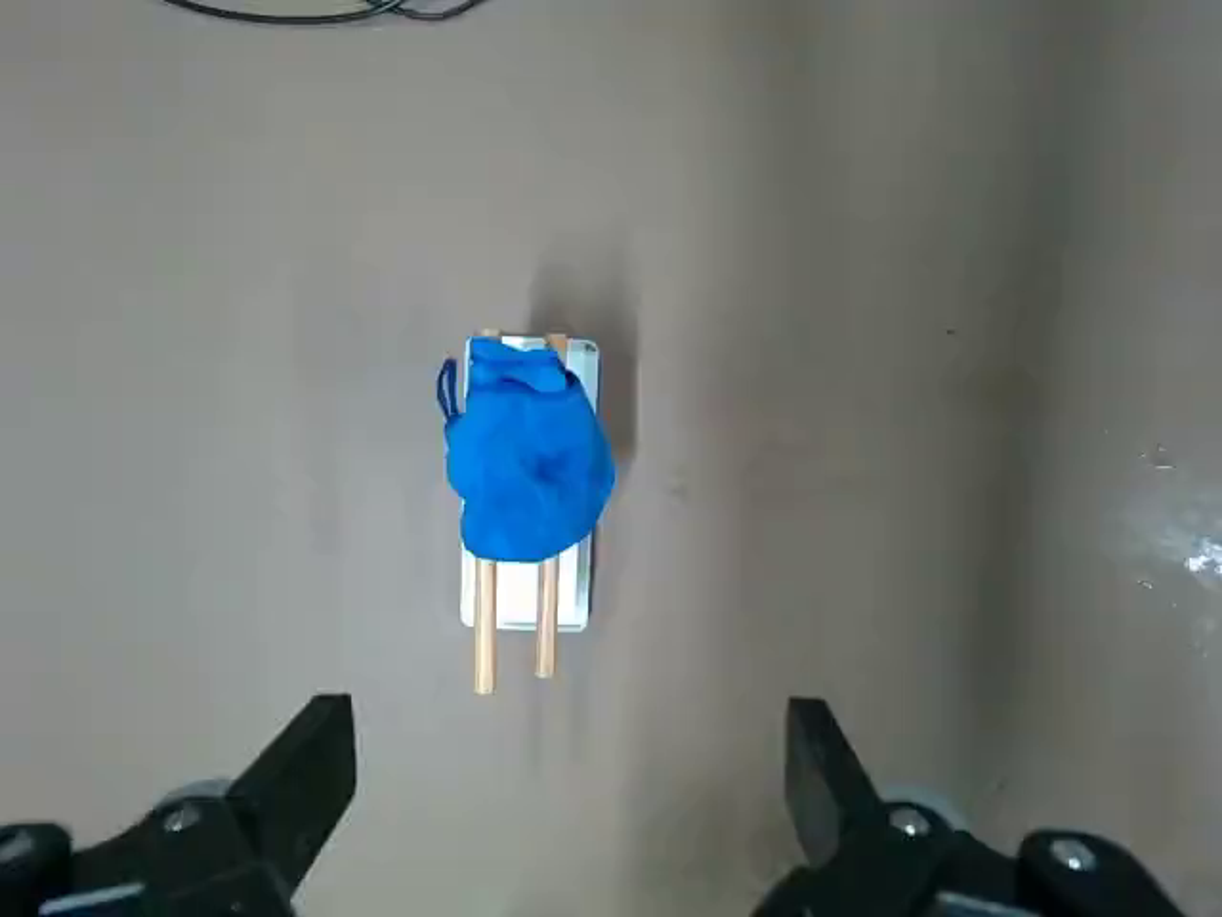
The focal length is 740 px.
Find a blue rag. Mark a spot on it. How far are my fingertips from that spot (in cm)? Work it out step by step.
Where the fingertips would meet: at (575, 709), depth ≈ 15.6 cm
Blue rag: at (527, 463), depth ≈ 45.4 cm
Ahead = object depth − fingertip depth = 45.4 − 15.6 = 29.8 cm
Right of the fingertips ≈ -4.4 cm
Down from the fingertips ≈ -5.4 cm
Distance = √(ahead² + right² + down²) = √(29.8² + (-4.4)² + (-5.4)²) = 30.6 cm
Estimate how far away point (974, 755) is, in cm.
64.6
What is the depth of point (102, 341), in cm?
59.4
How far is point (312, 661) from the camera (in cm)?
62.9
